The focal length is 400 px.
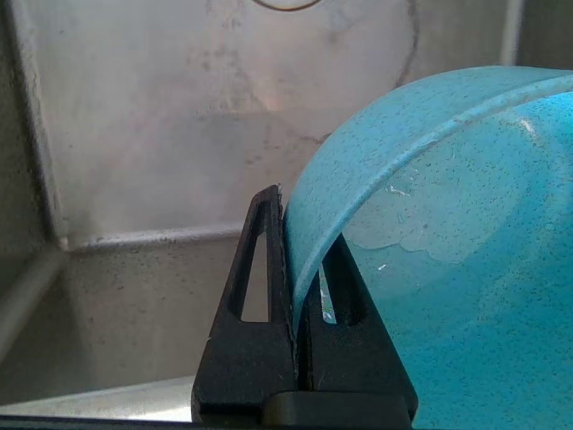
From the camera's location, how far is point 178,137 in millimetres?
377

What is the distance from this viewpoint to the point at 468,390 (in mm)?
167

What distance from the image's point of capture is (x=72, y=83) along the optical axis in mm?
340

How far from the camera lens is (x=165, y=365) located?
0.240 m

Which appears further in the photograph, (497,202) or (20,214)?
(20,214)

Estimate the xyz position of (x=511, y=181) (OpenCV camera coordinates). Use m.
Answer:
(0.087, -0.013, 0.166)

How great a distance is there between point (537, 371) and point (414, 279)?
0.181 feet

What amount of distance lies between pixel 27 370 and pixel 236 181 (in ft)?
0.790

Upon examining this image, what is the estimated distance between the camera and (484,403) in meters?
0.163

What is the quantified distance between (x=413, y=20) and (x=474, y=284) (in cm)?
32.2

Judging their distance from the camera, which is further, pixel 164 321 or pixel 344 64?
pixel 344 64

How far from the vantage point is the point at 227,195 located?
1.318ft

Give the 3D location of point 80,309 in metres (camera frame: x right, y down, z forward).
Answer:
(-0.157, 0.072, 0.292)

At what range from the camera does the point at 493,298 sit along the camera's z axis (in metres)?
0.180

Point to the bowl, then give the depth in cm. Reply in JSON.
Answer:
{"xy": [466, 250], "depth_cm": 18.0}

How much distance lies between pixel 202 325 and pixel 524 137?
0.724 ft

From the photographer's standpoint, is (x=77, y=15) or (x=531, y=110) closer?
(x=531, y=110)

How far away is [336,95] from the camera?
40.6cm
